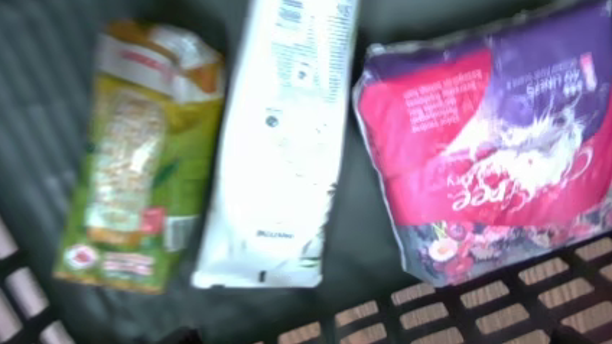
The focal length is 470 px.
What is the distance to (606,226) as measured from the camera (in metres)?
0.235

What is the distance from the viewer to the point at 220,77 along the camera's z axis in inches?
10.32

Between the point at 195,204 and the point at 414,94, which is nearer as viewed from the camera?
the point at 414,94

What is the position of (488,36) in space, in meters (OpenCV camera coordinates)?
(0.089, -0.066, 0.220)

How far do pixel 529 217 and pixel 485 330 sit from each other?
6.1 centimetres

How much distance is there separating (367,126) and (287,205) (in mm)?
60

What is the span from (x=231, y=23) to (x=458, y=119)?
13.3cm

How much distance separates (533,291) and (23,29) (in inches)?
11.80

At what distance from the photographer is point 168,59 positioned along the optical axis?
23.9 centimetres

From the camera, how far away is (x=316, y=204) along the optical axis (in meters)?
0.254

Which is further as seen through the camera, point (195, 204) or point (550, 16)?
point (195, 204)

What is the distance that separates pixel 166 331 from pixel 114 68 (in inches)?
6.42

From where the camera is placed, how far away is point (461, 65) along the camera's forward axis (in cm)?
21.6

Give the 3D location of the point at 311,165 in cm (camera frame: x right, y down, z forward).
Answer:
(0.3, -0.3, 24.2)

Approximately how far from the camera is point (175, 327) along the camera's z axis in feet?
0.985

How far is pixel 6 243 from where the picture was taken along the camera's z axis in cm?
26.5

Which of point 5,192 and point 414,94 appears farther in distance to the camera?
point 5,192

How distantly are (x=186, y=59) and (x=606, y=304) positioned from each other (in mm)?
239

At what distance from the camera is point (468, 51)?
0.714 feet

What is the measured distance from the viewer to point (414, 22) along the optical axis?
26.4 centimetres

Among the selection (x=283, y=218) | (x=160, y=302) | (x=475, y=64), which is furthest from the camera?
(x=160, y=302)

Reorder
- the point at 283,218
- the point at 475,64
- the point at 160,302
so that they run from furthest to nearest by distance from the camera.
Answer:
the point at 160,302 > the point at 283,218 > the point at 475,64

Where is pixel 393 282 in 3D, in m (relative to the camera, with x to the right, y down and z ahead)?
(0.055, 0.069, 0.289)
